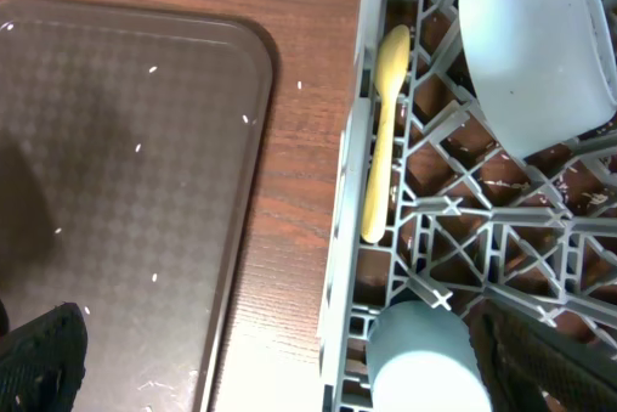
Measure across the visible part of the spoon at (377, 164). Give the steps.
True size: about 15.7 cm
Opposite edges: (367, 241), (398, 25)
Apparent size = sqrt((398 - 367)^2 + (241 - 25)^2) = 218 px
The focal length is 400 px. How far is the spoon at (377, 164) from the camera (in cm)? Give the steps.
Distance = focal length * true size / apparent size = 400 * 15.7 / 218 = 28.8 cm
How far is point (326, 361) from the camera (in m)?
0.214
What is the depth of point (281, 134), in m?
0.328
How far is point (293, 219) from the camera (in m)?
0.322
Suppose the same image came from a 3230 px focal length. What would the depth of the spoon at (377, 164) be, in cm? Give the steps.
Distance = focal length * true size / apparent size = 3230 * 15.7 / 218 = 232.6 cm
